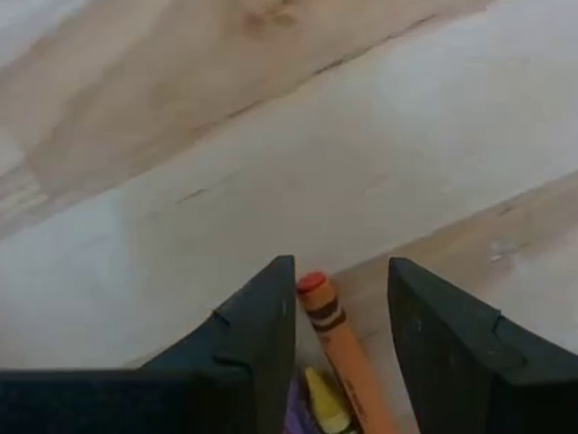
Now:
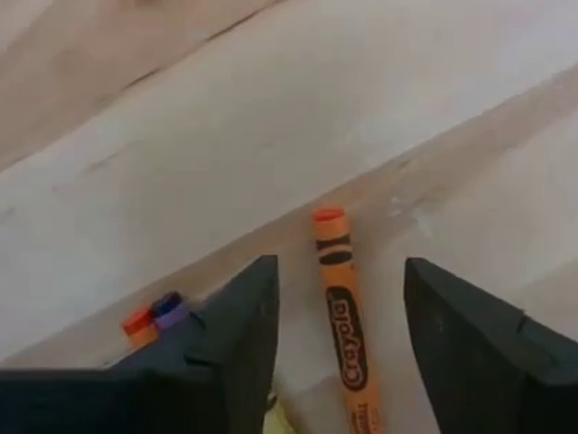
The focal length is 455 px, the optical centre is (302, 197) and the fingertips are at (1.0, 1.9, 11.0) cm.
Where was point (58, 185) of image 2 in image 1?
[149, 213]
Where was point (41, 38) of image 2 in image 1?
[139, 64]
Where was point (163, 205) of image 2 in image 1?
[255, 238]
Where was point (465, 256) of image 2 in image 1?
[559, 304]
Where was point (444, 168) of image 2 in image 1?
[549, 215]
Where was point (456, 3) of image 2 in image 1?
out of view
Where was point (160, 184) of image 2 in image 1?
[253, 217]
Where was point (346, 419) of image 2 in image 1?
out of view
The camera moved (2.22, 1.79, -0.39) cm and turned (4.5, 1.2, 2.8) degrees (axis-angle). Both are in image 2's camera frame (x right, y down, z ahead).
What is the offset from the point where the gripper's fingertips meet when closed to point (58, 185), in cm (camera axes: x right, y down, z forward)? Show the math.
In image 1: (149, 213)
Lens distortion: small
Corrected for the turn = (149, 213) rotated by (-4.5, -1.2, -2.8) degrees = (139, 257)
Shift in x = 139 - 58 = 81 px
Pixels from centre = 139 - 302 = -163 px
Depth = (focal length · move right - pixels from centre · move ahead) / shift = (455 · 2.22 - (-163) · (-0.39)) / 81 = (1010.1 - 63.57) / 81 = 946.53 / 81 = 11.7 cm
Right of the camera = (x - centre x) · depth / focal length = (58 - 302) · 11.7 / 455 = -6.3 cm
Down from the camera = (y - centre y) · depth / focal length = (185 - 197) · 11.7 / 455 = -0.3 cm
Offset = (right, down, depth) - fingertips = (-6.3, -0.3, 11.7) - (1.0, 1.9, 11.0) = (-7.3, -2.2, 0.7) cm
Would closing now pinch that exact spot? no
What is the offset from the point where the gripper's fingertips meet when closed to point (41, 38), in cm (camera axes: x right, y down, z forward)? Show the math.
In image 1: (139, 64)
Lens distortion: small
Corrected for the turn = (139, 64) rotated by (-4.5, -1.2, -2.8) degrees = (126, 109)
Shift in x = 126 - 41 = 85 px
Pixels from centre = 126 - 302 = -176 px
Depth = (focal length · move right - pixels from centre · move ahead) / shift = (455 · 2.22 - (-176) · (-0.39)) / 85 = (1010.1 - 68.64) / 85 = 941.46 / 85 = 11.1 cm
Right of the camera = (x - centre x) · depth / focal length = (41 - 302) · 11.1 / 455 = -6.4 cm
Down from the camera = (y - centre y) · depth / focal length = (38 - 197) · 11.1 / 455 = -3.9 cm
Offset = (right, down, depth) - fingertips = (-6.4, -3.9, 11.1) - (1.0, 1.9, 11.0) = (-7.4, -5.8, 0.1) cm
Would closing now pinch that exact spot? no
